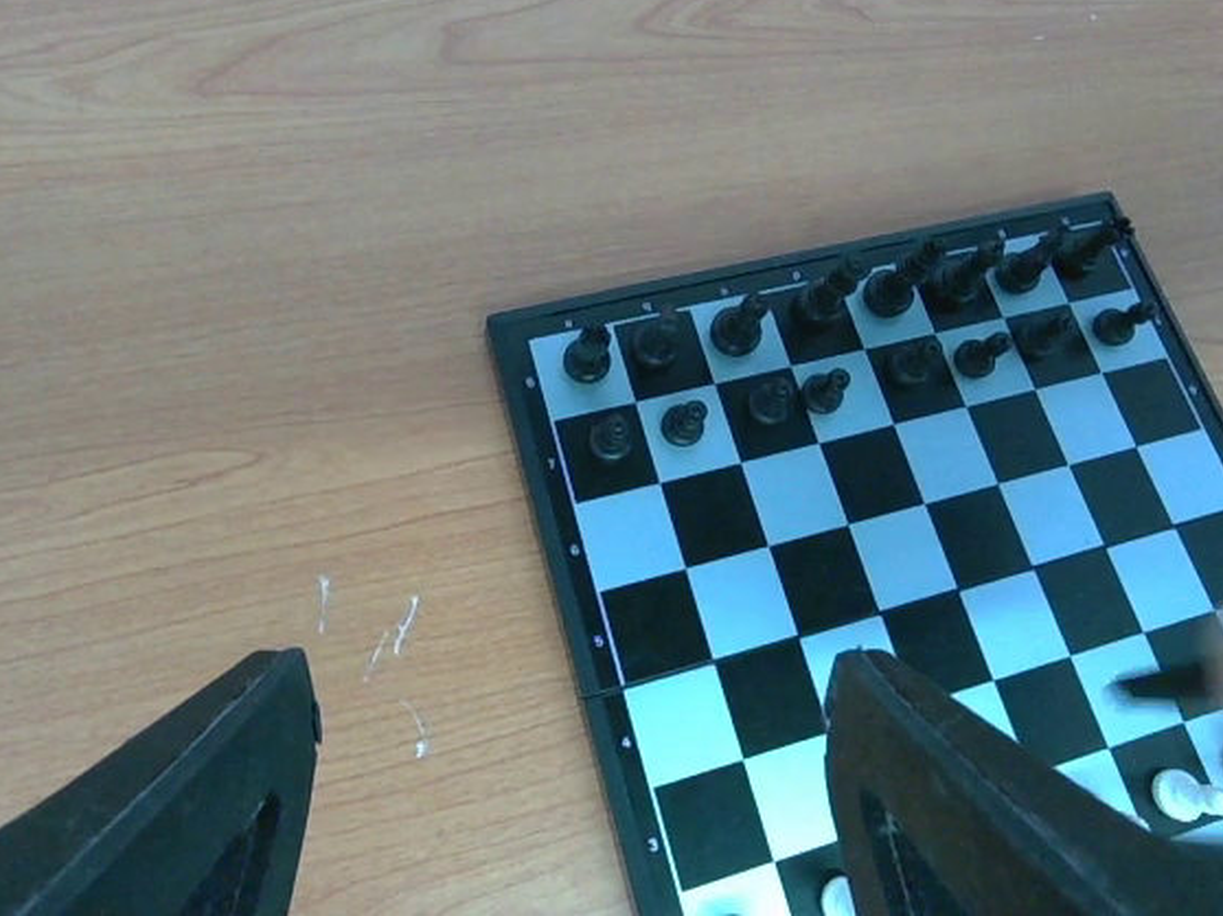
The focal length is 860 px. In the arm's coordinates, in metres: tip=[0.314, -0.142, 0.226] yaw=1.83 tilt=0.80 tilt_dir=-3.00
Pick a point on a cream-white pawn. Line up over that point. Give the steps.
Cream-white pawn: at (1180, 794)
Where the gripper would land: (501, 709)
Offset right in the image ≈ 0.225 m
Offset up in the image ≈ -0.028 m
Image right, in the arm's axes = (cos(yaw), sin(yaw)) = (cos(1.83), sin(1.83)) = (-0.256, 0.967)
Image up, in the arm's axes = (-sin(yaw), cos(yaw)) = (-0.967, -0.256)
Move = offset right × image right + offset up × image up = 0.225 × (-0.256, 0.967) + (-0.028) × (-0.967, -0.256) = (-0.031, 0.225) m
New position = tip + move = (0.314, -0.142) + (-0.031, 0.225) = (0.283, 0.083) m
Length of the move = √((-0.031)² + 0.225²) = 0.227 m
Lined up already (within 0.02 m)? 0.227 ≥ 0.02, so no
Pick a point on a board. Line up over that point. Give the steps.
Board: at (1039, 531)
Where the gripper would land: (501, 709)
Offset right in the image ≈ 0.198 m
Offset up in the image ≈ 0.061 m
Image right, in the arm's axes = (cos(yaw), sin(yaw)) = (cos(1.83), sin(1.83)) = (-0.256, 0.967)
Image up, in the arm's axes = (-sin(yaw), cos(yaw)) = (-0.967, -0.256)
Move = offset right × image right + offset up × image up = 0.198 × (-0.256, 0.967) + 0.061 × (-0.967, -0.256) = (-0.110, 0.176) m
New position = tip + move = (0.314, -0.142) + (-0.110, 0.176) = (0.204, 0.034) m
Length of the move = √((-0.110)² + 0.176²) = 0.208 m
Lined up already (within 0.02 m)? 0.208 ≥ 0.02, so no
